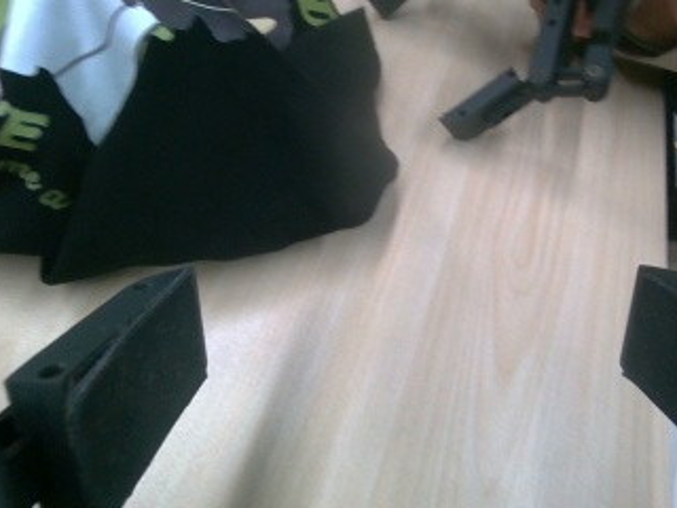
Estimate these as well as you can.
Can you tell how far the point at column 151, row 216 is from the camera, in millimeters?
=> 150 millimeters, roughly.
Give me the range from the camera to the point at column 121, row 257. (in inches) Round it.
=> That's 6 inches.
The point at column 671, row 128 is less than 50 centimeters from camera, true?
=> Yes.
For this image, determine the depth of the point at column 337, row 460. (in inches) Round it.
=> About 6 inches from the camera.
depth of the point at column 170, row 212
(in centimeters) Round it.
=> Roughly 15 centimeters.
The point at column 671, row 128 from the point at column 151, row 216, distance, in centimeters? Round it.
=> ~31 centimeters
